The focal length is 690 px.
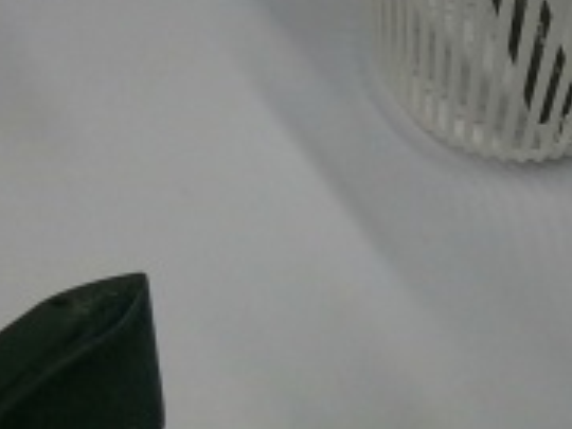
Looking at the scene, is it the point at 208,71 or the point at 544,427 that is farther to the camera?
the point at 208,71

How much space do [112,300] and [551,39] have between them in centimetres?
16.2

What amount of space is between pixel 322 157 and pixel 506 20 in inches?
3.73

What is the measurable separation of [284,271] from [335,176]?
0.145 feet

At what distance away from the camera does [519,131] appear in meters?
0.24

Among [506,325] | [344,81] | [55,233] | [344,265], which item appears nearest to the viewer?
[506,325]

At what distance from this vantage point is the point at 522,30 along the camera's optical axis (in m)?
0.20

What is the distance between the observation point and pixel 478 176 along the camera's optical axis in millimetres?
253

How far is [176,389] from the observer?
8.84 inches

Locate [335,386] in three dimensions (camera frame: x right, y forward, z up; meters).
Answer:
(0.016, 0.216, -0.054)

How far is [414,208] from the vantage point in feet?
0.82

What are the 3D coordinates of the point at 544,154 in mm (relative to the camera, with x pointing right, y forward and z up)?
(94, 241, 23)

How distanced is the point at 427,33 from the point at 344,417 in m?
0.13

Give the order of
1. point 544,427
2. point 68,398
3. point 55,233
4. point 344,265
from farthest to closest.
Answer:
point 55,233 → point 344,265 → point 544,427 → point 68,398

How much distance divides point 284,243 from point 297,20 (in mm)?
118

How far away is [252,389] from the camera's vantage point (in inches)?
8.67

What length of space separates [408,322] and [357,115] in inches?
3.72

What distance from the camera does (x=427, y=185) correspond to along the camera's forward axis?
0.836ft

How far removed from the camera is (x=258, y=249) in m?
0.25

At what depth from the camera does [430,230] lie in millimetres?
243

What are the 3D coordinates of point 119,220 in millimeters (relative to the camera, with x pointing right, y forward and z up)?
(-58, 267, -3)

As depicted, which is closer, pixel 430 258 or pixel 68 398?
pixel 68 398

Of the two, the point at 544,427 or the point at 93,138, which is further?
the point at 93,138
